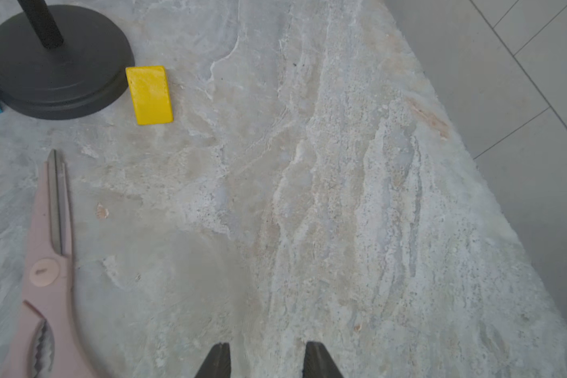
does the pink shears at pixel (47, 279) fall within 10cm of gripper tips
No.
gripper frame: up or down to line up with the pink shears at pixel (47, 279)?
Down.
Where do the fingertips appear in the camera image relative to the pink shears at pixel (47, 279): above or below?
Below.
